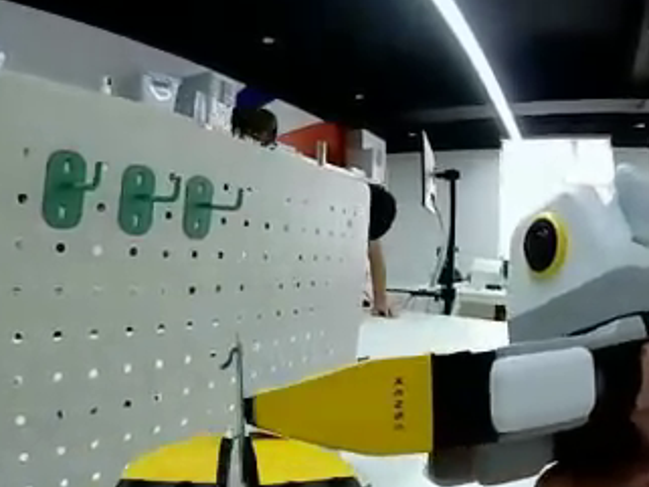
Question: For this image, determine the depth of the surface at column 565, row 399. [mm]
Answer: The surface at column 565, row 399 lies at roughly 99 mm from the camera.

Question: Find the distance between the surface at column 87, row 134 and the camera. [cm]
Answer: The estimated depth of the surface at column 87, row 134 from the camera is 21.5 cm.

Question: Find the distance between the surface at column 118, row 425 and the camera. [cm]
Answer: The range from the camera to the surface at column 118, row 425 is 24.2 cm.

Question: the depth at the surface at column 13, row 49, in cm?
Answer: The camera sees the surface at column 13, row 49 at a depth of 197.0 cm.

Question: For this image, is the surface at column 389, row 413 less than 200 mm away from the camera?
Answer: yes

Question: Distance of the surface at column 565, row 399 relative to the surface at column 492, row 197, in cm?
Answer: From the surface at column 492, row 197 to the surface at column 565, row 399 it is 580.6 cm.

